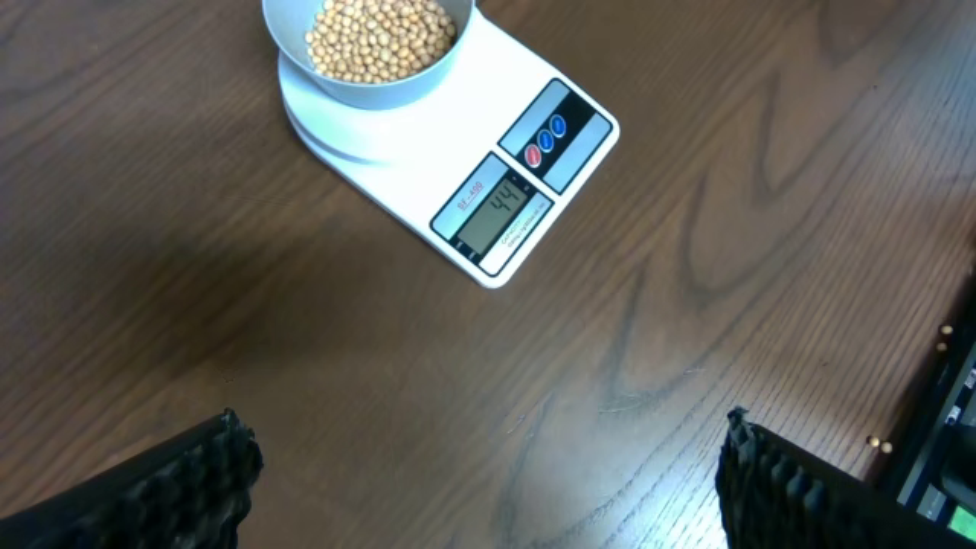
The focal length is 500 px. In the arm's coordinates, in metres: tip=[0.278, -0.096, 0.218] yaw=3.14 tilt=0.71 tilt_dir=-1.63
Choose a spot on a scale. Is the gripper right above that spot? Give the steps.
Scale: pixel (473, 160)
Going straight down, the gripper lands at: (472, 417)
Offset right in the picture ≈ -0.003 m
Offset up in the picture ≈ 0.164 m
Picture right, in the arm's axes = (cos(yaw), sin(yaw)) = (cos(3.14), sin(3.14)) = (-1.000, 0.002)
Picture up, in the arm's axes = (-sin(yaw), cos(yaw)) = (-0.002, -1.000)
Move = offset right · picture right + offset up · picture up = -0.003 · (-1.000, 0.002) + 0.164 · (-0.002, -1.000) = (0.003, -0.164) m
Goal = tip + move = (0.278, -0.096) + (0.003, -0.164) = (0.281, -0.260) m
Distance to move = √(0.003² + (-0.164)²) = 0.164 m
Lined up (within 0.02 m)? 0.164 ≥ 0.02, so no
